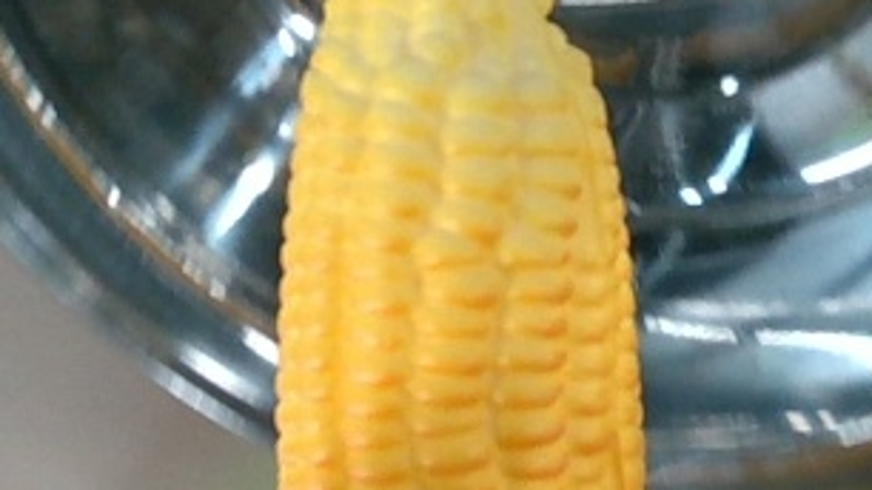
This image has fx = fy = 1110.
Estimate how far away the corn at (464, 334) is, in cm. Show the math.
Actual span ≈ 4.1 cm
Edge pixels: (280, 334), (634, 334)
Span in the image = 634 - 280 = 354 px
Depth = focal length × actual span / span in the image = 1110 × 4.1 / 354 = 12.9 cm
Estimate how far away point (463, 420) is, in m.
0.121
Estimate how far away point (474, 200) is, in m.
0.120
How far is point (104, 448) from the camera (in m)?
0.508
